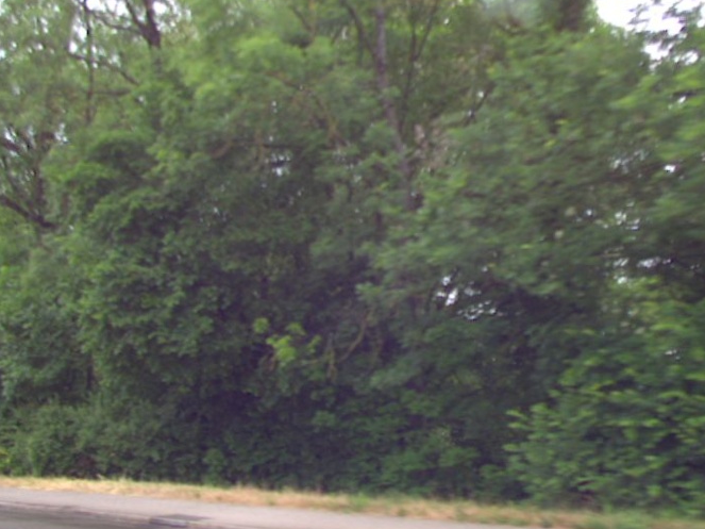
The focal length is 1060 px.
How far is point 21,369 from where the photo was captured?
27.1m

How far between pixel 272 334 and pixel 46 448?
26.6 ft

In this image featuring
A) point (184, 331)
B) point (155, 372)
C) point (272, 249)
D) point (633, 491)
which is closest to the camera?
point (633, 491)

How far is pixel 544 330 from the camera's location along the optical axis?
18.5m

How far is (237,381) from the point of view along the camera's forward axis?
24.3 metres

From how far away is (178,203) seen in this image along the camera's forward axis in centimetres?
2179

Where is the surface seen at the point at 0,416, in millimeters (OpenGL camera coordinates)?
(-9247, -3883, -27651)

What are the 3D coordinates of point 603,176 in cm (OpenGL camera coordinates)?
(327, 109, -1407)

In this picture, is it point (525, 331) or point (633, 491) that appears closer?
point (633, 491)

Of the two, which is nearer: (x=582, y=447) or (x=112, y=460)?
(x=582, y=447)

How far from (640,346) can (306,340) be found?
1019 cm

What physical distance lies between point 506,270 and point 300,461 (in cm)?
973

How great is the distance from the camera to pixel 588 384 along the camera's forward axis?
16.2 metres

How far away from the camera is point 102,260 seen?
2180 centimetres

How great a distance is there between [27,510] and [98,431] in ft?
19.2

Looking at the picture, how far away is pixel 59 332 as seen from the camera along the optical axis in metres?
26.9

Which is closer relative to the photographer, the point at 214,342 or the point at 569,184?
the point at 569,184

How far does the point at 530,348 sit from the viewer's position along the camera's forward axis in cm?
1951

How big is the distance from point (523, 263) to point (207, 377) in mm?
8813

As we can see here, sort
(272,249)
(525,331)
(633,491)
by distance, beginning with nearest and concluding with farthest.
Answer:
(633,491), (525,331), (272,249)

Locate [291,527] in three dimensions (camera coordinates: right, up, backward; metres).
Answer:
(-0.92, -3.79, -15.51)

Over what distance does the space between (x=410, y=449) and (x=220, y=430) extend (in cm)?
462

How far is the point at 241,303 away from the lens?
23.6 m
